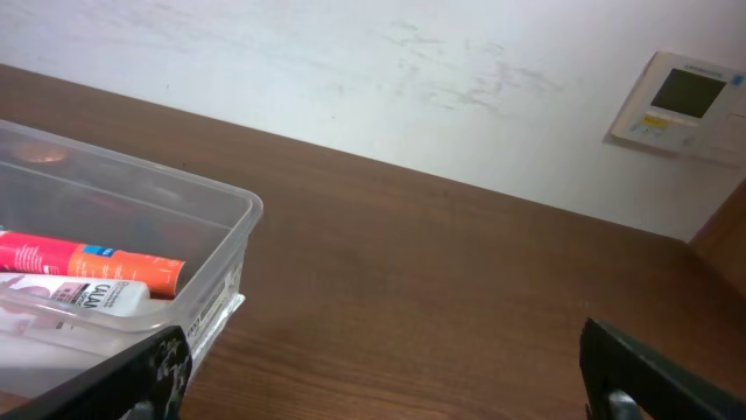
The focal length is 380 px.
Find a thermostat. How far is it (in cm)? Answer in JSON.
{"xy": [682, 99], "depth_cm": 55.0}
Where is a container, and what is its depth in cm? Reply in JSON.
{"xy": [86, 194], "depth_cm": 28.3}
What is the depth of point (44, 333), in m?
0.184
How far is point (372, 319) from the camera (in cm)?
33.0
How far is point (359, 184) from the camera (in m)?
0.541
